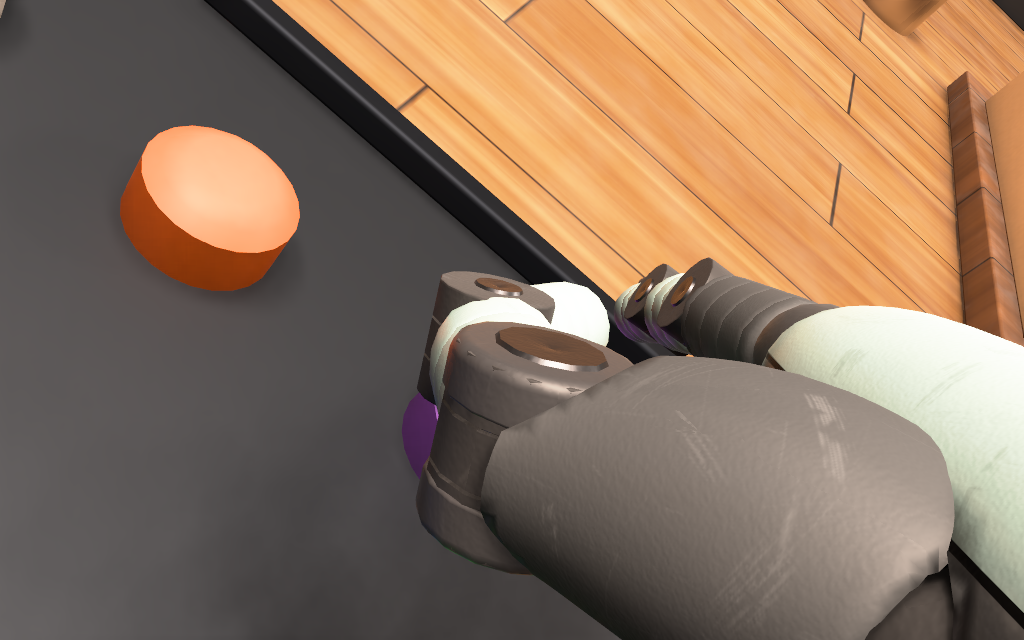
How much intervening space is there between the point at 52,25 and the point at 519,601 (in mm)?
194

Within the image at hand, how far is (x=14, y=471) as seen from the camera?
18.2 centimetres

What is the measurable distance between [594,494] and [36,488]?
14.0 cm

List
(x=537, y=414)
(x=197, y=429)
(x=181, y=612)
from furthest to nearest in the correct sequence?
(x=197, y=429)
(x=181, y=612)
(x=537, y=414)

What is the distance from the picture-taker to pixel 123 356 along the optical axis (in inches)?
8.24

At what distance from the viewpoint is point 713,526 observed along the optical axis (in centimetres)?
7.7

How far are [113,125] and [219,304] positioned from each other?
58 mm

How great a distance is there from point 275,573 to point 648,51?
469 mm

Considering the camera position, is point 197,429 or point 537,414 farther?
point 197,429

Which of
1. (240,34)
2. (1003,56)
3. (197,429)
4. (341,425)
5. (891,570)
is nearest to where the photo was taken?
(891,570)

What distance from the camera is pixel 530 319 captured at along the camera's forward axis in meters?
0.118

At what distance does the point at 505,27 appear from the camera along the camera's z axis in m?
0.497

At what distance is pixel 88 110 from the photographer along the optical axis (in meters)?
0.244

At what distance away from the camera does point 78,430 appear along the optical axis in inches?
7.62

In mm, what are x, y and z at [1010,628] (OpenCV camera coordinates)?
(32, 20, 61)

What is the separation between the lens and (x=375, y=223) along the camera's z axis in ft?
0.932

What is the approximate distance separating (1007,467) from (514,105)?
0.403 meters

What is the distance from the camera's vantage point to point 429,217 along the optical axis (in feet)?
0.988

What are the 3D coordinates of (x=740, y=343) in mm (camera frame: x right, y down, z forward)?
(33, 3, 136)

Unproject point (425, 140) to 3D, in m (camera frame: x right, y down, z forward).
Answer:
(-0.028, -0.057, 0.302)

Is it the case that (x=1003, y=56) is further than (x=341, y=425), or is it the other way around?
(x=1003, y=56)
